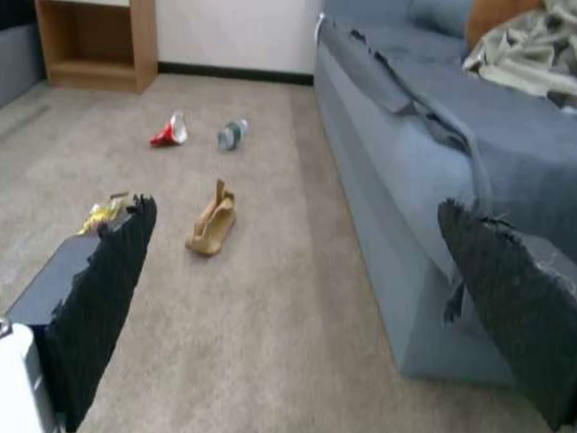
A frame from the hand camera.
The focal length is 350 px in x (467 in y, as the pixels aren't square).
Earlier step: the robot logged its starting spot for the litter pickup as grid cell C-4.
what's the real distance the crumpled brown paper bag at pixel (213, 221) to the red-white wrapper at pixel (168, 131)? About 474 mm, straight-line.
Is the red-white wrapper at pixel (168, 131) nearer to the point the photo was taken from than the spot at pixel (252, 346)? nope
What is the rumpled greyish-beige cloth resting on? The rumpled cloth is resting on the blue-grey couch.
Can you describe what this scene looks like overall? It is a carpeted room with a blue-grey couch along the right side and a wooden shelf unit against the back wall. Several pieces of litter are scattered on the floor, and the dark, ragged-edged fingers of a gripper show at the sides of the view.
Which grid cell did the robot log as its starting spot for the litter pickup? The robot logged grid cell C-4 as its starting spot.
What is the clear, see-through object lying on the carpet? A plastic bottle
